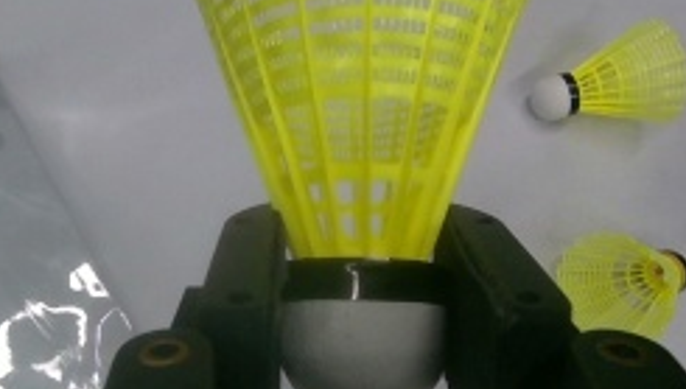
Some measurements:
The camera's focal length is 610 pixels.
The camera sees the surface at column 522, row 85 at a depth of 39.6 centimeters.
The camera depth at the surface at column 625, row 90 is 37.0 centimeters.
From where the picture was taken, the surface at column 617, row 298 is about 36.3 centimeters away.
The surface at column 642, row 46 sits 36.8 centimeters from the camera.
In the comparison between the surface at column 155, row 48 and the surface at column 581, row 116, the closer to the camera is the surface at column 155, row 48.
